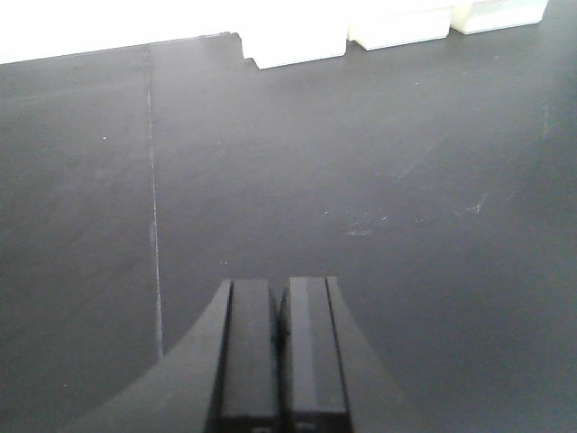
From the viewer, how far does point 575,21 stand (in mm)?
696

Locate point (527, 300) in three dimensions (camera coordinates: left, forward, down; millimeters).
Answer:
(-153, 277, 65)

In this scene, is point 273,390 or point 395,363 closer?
point 273,390

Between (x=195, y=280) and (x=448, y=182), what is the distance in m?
0.225

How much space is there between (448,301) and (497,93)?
32.6 centimetres

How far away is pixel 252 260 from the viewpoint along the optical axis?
322 mm

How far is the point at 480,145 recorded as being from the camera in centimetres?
42.2

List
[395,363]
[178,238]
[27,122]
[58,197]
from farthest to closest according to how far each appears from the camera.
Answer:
[27,122]
[58,197]
[178,238]
[395,363]

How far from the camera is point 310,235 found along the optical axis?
0.339 m

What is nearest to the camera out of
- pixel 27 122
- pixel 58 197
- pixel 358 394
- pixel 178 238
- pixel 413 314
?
pixel 358 394

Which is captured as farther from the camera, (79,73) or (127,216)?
(79,73)

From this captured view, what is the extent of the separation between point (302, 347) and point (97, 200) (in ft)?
1.155

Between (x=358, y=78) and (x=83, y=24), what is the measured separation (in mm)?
478

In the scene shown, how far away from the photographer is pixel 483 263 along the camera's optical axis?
30.4 cm

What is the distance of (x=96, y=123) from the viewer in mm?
525

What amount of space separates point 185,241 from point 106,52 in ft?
1.696

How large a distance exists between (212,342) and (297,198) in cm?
29.4

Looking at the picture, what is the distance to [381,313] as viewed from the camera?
0.908 ft

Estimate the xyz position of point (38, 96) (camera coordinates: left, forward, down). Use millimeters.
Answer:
(327, 607, -136)

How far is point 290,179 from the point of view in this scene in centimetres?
40.0

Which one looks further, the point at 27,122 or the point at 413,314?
the point at 27,122

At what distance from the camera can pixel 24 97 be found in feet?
1.983

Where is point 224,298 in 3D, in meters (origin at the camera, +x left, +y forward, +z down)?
(0.013, 0.103, 0.024)
